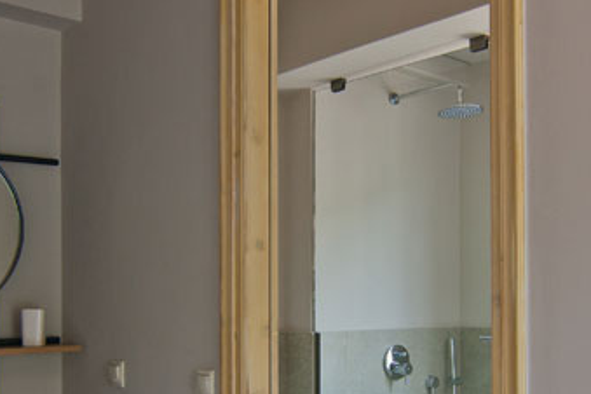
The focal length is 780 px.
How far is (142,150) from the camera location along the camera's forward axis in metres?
2.53

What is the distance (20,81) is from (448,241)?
192cm

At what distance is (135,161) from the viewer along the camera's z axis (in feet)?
8.41

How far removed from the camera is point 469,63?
352cm

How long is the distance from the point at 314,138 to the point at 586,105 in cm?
210

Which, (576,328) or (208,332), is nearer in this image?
(576,328)

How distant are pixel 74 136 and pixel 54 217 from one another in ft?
0.98

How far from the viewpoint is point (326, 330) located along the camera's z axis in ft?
10.8

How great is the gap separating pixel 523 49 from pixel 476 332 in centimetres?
223

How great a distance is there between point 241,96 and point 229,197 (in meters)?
0.27

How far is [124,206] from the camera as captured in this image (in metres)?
2.59

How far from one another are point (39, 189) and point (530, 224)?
2005 mm

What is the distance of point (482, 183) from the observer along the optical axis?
3.56 m

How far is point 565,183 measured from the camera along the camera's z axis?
1.39 m

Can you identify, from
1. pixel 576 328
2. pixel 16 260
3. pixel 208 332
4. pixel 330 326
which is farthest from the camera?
pixel 330 326

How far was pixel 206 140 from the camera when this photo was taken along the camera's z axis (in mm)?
2249

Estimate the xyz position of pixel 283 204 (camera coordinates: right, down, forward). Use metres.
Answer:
(-0.05, 0.04, 3.57)

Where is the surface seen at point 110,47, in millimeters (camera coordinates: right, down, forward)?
(-610, -485, 2736)

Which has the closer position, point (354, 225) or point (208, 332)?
point (208, 332)

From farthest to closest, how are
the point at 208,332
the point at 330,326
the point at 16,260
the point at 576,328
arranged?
1. the point at 330,326
2. the point at 16,260
3. the point at 208,332
4. the point at 576,328

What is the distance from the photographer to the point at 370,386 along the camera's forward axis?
3.36m

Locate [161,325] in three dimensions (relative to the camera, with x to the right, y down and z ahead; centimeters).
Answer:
(-40, 39, 236)

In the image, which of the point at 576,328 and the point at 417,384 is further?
the point at 417,384
